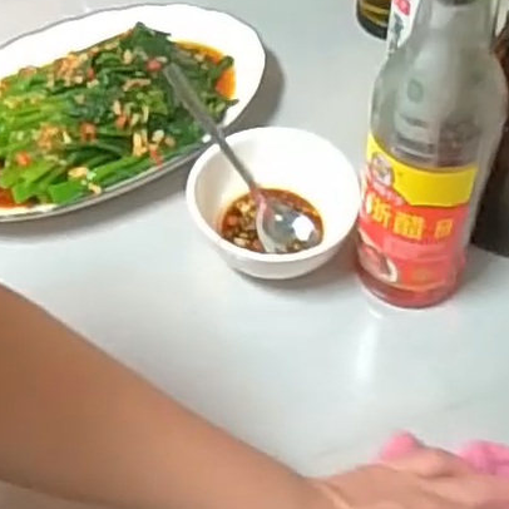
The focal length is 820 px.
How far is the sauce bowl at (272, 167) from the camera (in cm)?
56.7
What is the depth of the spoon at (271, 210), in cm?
57.8
